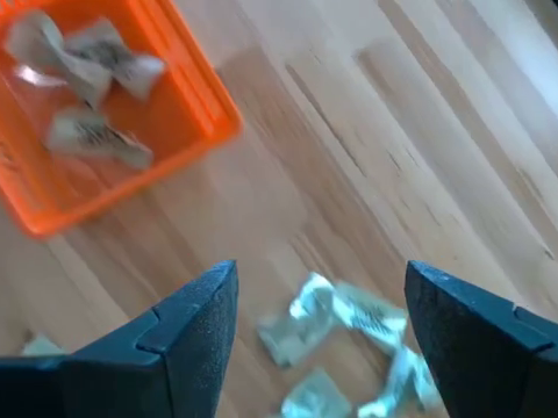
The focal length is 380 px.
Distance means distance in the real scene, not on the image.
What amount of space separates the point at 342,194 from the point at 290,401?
0.457 feet

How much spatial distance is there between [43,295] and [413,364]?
23.6cm

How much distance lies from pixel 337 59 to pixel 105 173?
0.570ft

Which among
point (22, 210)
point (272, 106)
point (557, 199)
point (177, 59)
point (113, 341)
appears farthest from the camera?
point (557, 199)

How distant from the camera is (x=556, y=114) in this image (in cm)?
29.9

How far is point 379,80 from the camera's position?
27.3 centimetres

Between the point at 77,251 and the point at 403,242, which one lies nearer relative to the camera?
the point at 77,251

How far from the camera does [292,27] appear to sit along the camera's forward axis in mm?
265

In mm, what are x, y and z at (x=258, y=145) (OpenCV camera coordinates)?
(-13, -42, 252)

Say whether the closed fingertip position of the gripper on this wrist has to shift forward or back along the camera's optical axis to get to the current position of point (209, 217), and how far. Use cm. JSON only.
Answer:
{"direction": "forward", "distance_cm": 13.3}

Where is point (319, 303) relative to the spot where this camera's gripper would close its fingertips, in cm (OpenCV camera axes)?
(1.2, 4.2, 13.5)

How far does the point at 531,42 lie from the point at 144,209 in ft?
1.07

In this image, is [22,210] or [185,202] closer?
[22,210]

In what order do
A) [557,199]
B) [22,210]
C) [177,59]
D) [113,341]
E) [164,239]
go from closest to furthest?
[113,341] < [22,210] < [177,59] < [164,239] < [557,199]

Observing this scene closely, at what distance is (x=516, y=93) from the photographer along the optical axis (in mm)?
294

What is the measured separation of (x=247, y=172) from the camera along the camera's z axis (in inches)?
9.81

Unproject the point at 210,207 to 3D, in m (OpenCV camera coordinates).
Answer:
(-0.043, -0.001, 0.243)

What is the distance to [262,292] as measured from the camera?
243 millimetres

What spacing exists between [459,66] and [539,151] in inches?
3.69

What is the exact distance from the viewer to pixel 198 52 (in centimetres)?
19.3

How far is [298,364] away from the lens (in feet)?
0.80

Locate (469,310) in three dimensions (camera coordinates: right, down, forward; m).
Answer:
(0.038, 0.020, 0.074)

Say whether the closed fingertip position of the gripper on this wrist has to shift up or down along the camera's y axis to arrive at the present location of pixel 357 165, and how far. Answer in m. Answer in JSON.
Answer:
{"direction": "up", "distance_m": 0.050}

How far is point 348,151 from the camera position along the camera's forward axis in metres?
0.26

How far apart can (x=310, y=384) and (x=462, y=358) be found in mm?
187

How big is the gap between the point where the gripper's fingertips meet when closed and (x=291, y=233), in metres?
0.14

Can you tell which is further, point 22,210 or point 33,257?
point 33,257
